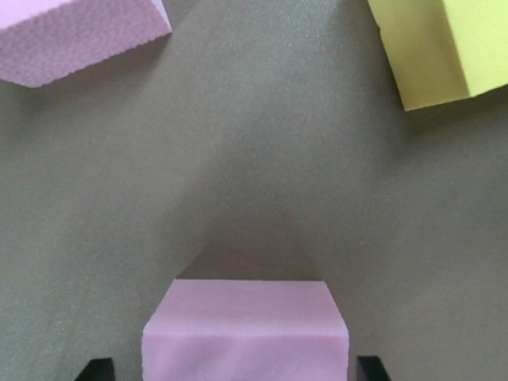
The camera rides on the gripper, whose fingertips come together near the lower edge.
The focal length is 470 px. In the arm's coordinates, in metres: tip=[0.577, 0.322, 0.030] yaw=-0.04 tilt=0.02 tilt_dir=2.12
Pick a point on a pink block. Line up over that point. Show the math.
Pink block: at (246, 358)
Going straight down, the gripper lands at: (235, 370)
Offset right in the picture: about 0.004 m
Offset up in the picture: about 0.015 m
Picture right, in the arm's axes = (cos(yaw), sin(yaw)) = (cos(-0.04), sin(-0.04)) = (0.999, -0.040)
Picture up, in the arm's axes = (-sin(yaw), cos(yaw)) = (0.040, 0.999)
Move = offset right * picture right + offset up * picture up = 0.004 * (0.999, -0.040) + 0.015 * (0.040, 0.999) = (0.005, 0.015) m
New position = tip + move = (0.577, 0.322) + (0.005, 0.015) = (0.582, 0.337) m
Length of the move = sqrt(0.005^2 + 0.015^2) = 0.016 m
Lined up already (within 0.02 m)? 0.016 < 0.02, so yes
